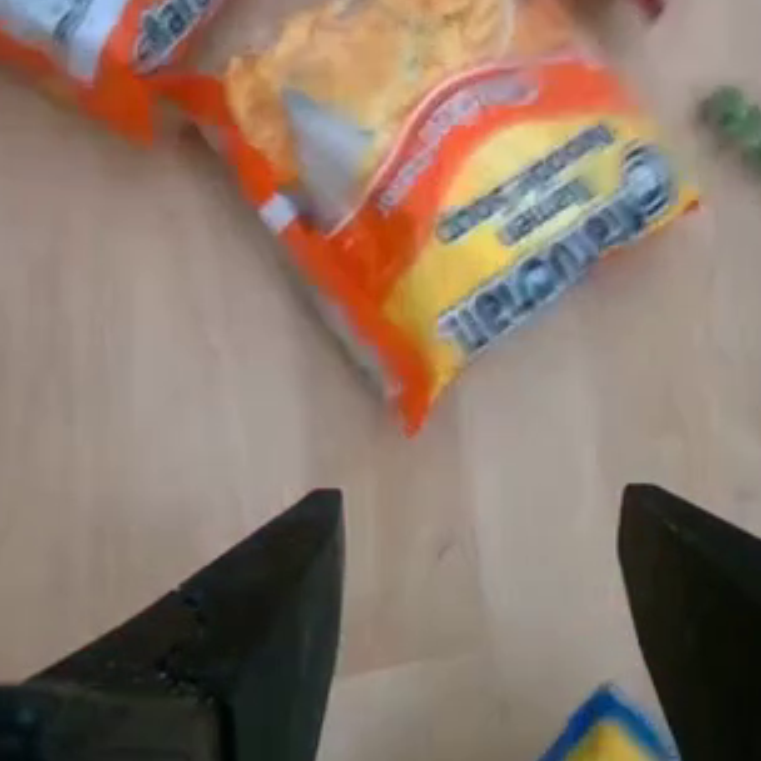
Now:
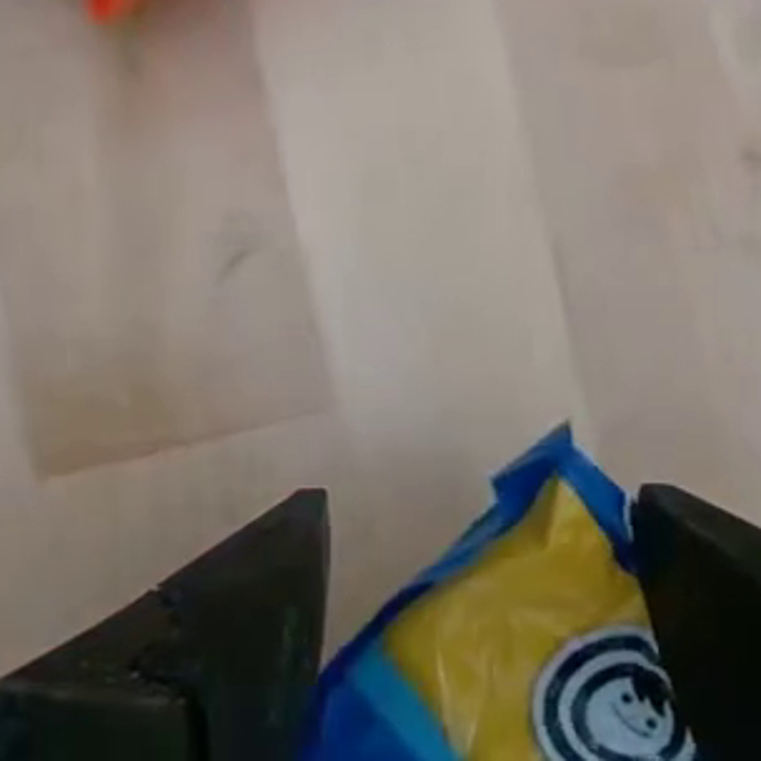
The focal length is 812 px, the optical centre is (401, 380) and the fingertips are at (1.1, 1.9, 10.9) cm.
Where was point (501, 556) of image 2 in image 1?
out of view
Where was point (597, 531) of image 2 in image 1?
[638, 747]
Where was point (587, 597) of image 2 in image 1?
out of view
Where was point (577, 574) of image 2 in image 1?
out of view
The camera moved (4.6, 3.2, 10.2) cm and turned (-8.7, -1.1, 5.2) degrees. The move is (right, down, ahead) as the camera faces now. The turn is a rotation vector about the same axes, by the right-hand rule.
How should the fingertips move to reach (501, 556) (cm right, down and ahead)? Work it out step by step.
Same point in image 1: out of view, so can't triangulate
Depth by eye ~ 9.6 cm
Right of the camera = (x - centre x) * depth / focal length = (501 - 401) * 9.6 / 812 = 1.2 cm
Down from the camera = (y - centre y) * depth / focal length = (556 - 380) * 9.6 / 812 = 2.1 cm
From the fingertips = (right, down, depth) - fingertips = (1.2, 2.1, 9.6) - (1.1, 1.9, 10.9) = (0.1, 0.2, -1.3) cm
Between the fingers? yes
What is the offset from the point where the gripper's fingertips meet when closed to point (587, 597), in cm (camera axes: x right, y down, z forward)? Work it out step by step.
Same point in image 1: out of view, so can't triangulate
Depth by eye ~ 9.5 cm
Right of the camera = (x - centre x) * depth / focal length = (587 - 401) * 9.5 / 812 = 2.2 cm
Down from the camera = (y - centre y) * depth / focal length = (597 - 380) * 9.5 / 812 = 2.5 cm
From the fingertips = (right, down, depth) - fingertips = (2.2, 2.5, 9.5) - (1.1, 1.9, 10.9) = (1.1, 0.6, -1.4) cm
Between the fingers? yes
